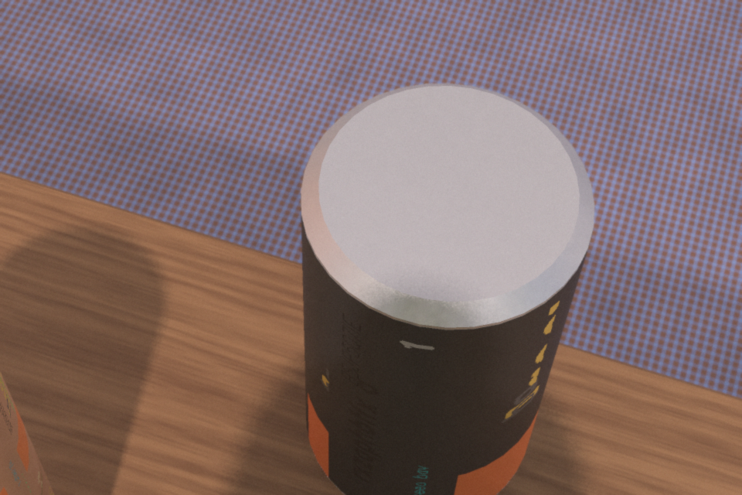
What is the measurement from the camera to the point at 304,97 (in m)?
1.557

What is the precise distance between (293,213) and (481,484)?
3.646ft

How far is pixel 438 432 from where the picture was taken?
335mm

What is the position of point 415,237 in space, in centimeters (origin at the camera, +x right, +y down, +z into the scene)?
(1.0, -0.2, 29.7)

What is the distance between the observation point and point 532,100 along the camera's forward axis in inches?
61.61

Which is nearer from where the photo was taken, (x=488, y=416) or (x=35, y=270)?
(x=488, y=416)

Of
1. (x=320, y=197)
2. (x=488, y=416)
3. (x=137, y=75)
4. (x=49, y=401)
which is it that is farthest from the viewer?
(x=137, y=75)

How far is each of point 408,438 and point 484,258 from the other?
65 millimetres

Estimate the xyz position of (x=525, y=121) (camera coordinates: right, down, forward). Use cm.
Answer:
(3.5, -2.9, 31.5)

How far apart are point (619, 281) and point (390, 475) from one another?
3.637 ft

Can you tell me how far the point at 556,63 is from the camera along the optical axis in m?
1.595

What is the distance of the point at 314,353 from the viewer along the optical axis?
341mm

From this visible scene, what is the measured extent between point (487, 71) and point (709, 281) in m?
0.355

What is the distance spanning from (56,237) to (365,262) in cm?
17.6

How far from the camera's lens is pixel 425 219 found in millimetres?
299

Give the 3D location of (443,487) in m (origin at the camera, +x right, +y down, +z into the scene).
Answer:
(0.019, 0.064, 0.365)

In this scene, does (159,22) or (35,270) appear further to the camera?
(159,22)

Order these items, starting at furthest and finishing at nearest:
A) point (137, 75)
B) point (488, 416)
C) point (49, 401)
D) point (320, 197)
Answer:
point (137, 75) → point (49, 401) → point (488, 416) → point (320, 197)

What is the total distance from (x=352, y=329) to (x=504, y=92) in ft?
4.226

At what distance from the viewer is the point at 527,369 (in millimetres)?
321

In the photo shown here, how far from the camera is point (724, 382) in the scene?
1380 mm

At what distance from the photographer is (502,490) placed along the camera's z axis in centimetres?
39.6
